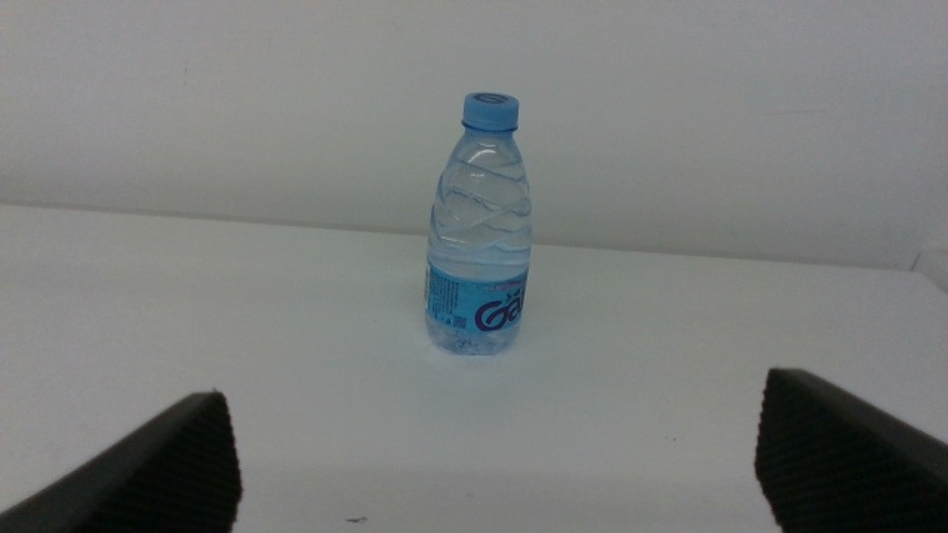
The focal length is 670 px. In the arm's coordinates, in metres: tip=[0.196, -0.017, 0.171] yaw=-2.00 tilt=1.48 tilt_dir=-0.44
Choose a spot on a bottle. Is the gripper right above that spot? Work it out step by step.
Bottle: pixel (479, 230)
Spot straight below the gripper: below the picture
Offset right in the picture ~ 0.004 m
Offset up in the picture ~ 0.265 m
Picture right, in the arm's axes = (cos(yaw), sin(yaw)) = (cos(-2.00), sin(-2.00)) = (-0.416, -0.909)
Picture up, in the arm's axes = (-sin(yaw), cos(yaw)) = (0.909, -0.416)
Move = offset right * picture right + offset up * picture up = 0.004 * (-0.416, -0.909) + 0.265 * (0.909, -0.416) = (0.239, -0.114) m
Target = tip + move = (0.196, -0.017) + (0.239, -0.114) = (0.435, -0.131) m
Length of the move = sqrt(0.239**2 + (-0.114)**2) = 0.265 m
Lined up (within 0.02 m)? 0.265 >= 0.02, so no
